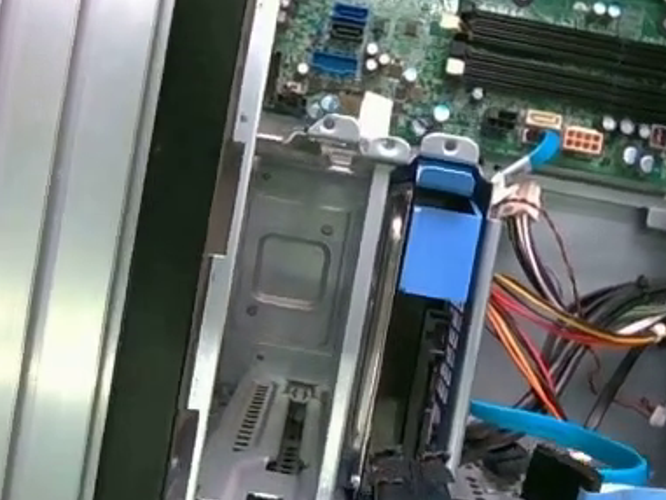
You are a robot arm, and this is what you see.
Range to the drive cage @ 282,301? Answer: about 14.3 inches
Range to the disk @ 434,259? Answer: about 8.1 inches
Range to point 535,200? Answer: about 13.5 inches
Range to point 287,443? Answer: about 10.8 inches
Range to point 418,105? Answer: about 13.4 inches
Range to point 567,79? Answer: about 13.1 inches
